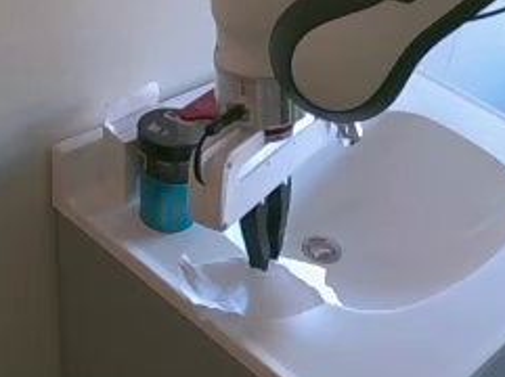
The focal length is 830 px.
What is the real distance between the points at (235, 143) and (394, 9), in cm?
20.1
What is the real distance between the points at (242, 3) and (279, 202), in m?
0.220
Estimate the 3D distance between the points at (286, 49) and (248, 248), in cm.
28.5
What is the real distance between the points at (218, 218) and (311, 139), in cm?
15.3
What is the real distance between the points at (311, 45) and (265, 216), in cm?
25.5
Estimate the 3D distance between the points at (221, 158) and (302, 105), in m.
0.113
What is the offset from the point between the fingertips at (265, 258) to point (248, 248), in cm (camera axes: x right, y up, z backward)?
-1.7, 1.0, 2.3
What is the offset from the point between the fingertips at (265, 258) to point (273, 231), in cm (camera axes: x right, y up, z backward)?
0.8, 2.7, 1.4
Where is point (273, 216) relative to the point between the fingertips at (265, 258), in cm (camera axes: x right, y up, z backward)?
0.8, 4.2, 2.4
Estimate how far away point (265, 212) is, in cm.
79.9
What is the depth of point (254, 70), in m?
0.688
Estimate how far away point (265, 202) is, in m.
0.792
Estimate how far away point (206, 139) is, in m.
0.687
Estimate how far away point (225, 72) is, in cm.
70.9
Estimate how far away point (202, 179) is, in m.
0.702
